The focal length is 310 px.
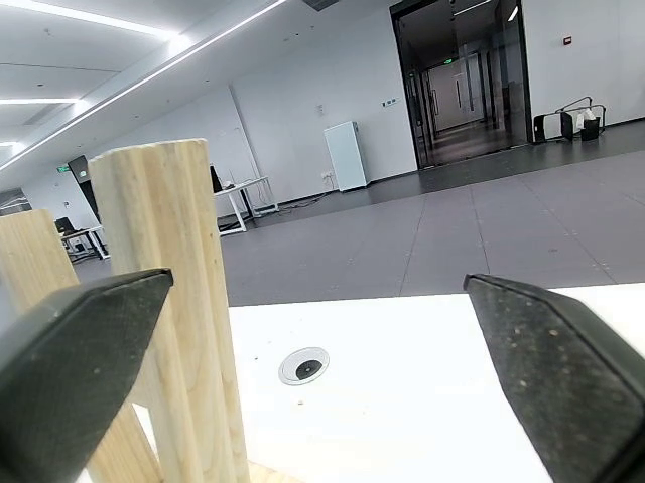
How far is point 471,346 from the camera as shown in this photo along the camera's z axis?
0.29 meters

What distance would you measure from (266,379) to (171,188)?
0.27 meters

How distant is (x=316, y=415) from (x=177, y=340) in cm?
19.2

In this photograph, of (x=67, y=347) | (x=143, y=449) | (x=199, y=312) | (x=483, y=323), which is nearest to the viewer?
(x=67, y=347)

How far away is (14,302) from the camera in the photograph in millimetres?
176

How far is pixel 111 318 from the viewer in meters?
0.07

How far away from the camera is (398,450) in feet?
0.71

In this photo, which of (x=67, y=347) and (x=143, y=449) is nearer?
(x=67, y=347)

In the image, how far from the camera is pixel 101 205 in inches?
4.03

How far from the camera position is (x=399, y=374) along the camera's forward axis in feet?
0.93

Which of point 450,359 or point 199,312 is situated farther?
point 450,359

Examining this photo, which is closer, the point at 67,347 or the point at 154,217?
the point at 67,347

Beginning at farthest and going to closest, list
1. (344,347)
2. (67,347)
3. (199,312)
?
(344,347), (199,312), (67,347)

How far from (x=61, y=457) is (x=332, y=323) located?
0.35m

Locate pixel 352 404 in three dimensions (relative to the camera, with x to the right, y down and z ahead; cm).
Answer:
(2.7, 12.7, 26.8)

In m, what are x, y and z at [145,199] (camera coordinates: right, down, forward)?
(-0.057, -0.019, 0.100)

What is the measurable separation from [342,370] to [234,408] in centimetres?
18.1

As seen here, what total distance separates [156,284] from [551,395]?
9.8 centimetres

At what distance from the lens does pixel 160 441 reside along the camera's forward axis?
0.13m

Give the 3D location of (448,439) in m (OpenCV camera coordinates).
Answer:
(0.089, 0.126, 0.213)

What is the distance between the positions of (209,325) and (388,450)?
17.3 cm

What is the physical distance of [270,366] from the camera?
1.138 ft

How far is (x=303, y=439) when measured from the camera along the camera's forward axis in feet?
0.81
